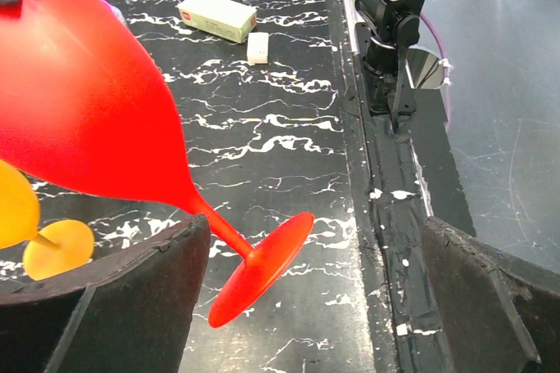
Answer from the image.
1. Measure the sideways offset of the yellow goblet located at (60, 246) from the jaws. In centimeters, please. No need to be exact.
30 cm left
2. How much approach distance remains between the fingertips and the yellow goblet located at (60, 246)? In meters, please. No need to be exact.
~0.12 m
